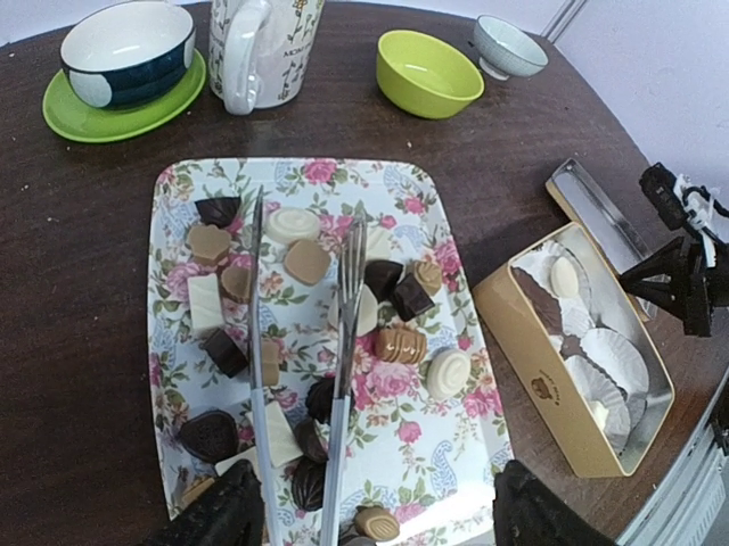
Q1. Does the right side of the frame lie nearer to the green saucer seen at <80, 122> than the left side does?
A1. No

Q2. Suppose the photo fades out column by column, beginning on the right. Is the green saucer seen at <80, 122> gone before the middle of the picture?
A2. No

